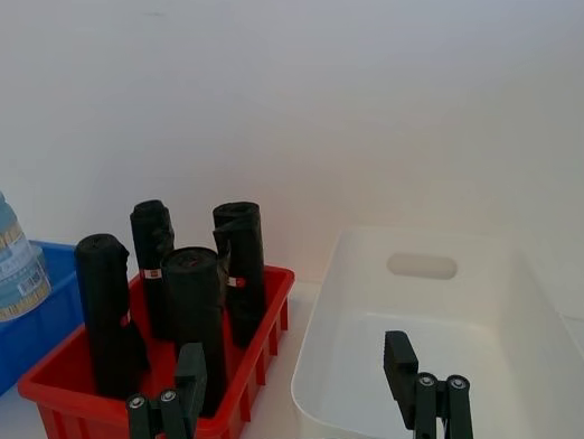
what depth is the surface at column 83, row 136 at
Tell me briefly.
The depth of the surface at column 83, row 136 is 0.634 metres.
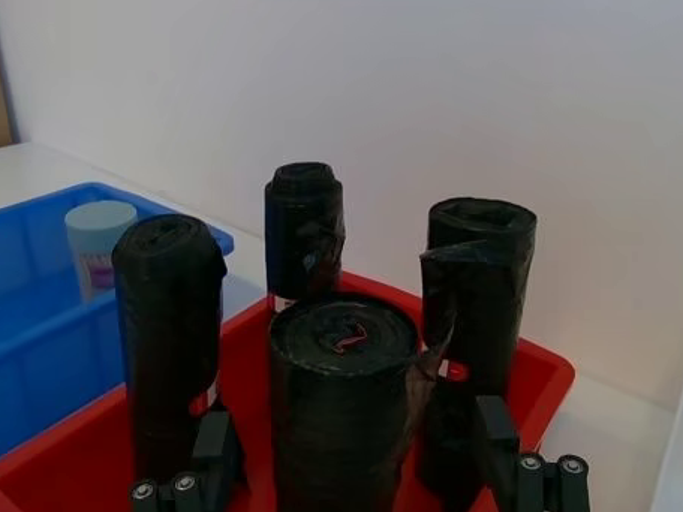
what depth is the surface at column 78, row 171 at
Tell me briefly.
The depth of the surface at column 78, row 171 is 0.711 metres.
